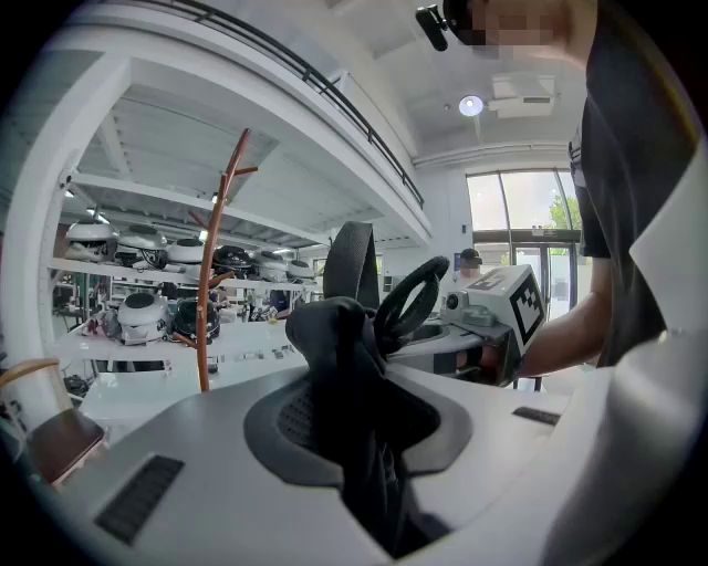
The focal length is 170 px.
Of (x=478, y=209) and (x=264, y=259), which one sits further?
(x=478, y=209)

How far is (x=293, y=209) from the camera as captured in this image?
342.1 centimetres

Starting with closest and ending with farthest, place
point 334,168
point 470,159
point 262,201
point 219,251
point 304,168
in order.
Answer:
1. point 219,251
2. point 334,168
3. point 304,168
4. point 262,201
5. point 470,159

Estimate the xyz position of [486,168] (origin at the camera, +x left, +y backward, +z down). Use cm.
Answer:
(-409.6, -383.6, -362.5)

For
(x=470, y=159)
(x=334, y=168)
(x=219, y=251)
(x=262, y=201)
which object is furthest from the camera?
(x=470, y=159)

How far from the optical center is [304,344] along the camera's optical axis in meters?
0.094

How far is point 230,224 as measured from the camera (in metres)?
1.200

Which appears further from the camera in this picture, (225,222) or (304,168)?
(304,168)

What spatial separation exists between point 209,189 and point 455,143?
6535mm

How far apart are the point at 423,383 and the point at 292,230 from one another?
1434mm

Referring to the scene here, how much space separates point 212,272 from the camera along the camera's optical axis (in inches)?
33.12

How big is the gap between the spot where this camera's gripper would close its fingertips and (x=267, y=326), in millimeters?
1782

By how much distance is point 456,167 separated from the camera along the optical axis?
422.6cm

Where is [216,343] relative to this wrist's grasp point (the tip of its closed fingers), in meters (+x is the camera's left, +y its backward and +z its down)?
(0.964, -0.813, 0.356)

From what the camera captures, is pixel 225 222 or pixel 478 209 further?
pixel 478 209

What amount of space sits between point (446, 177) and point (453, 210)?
3.905 ft

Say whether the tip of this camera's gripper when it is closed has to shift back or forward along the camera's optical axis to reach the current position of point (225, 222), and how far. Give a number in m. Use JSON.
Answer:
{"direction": "forward", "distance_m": 1.028}

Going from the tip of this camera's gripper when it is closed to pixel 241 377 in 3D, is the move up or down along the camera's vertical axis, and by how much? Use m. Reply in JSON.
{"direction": "down", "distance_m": 0.797}

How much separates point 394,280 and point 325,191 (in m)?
3.047

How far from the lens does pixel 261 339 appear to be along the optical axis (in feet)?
3.952

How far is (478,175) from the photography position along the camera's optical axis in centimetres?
410.7

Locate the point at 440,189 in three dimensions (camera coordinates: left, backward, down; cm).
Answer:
(-262.0, -442.7, -290.3)

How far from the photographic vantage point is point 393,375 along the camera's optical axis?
3.47 inches

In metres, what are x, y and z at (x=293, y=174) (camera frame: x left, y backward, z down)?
(0.945, -2.217, -1.687)

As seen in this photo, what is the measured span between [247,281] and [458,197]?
5.586 meters

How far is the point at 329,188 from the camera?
2.667 meters

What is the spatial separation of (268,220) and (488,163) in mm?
6401
